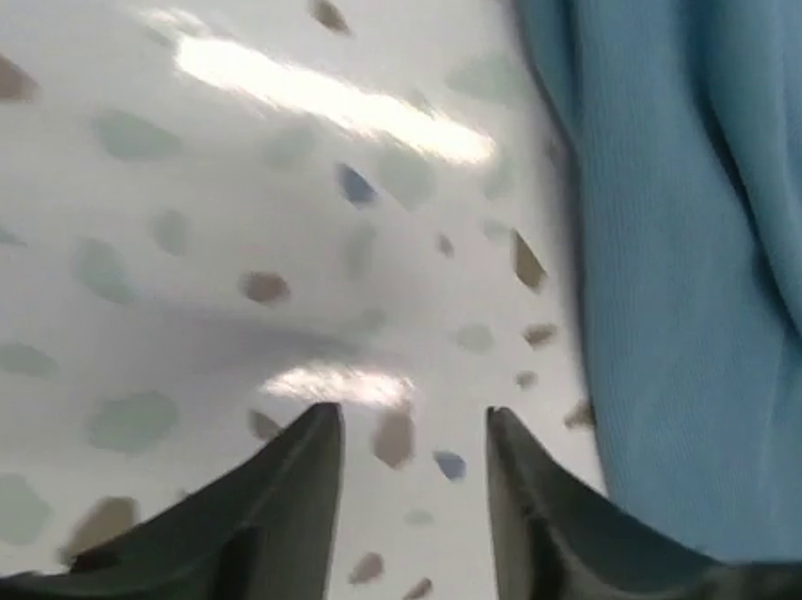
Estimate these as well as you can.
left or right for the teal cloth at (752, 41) Right.
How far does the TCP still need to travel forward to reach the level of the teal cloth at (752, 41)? 86 mm.
